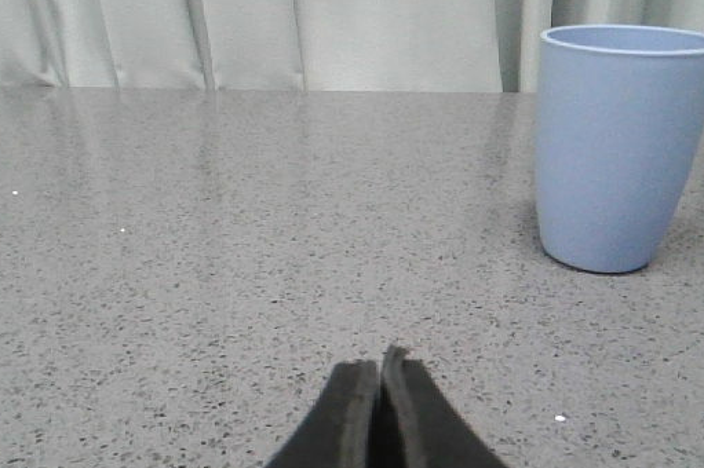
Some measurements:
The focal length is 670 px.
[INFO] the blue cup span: 119mm
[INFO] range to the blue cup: 287mm
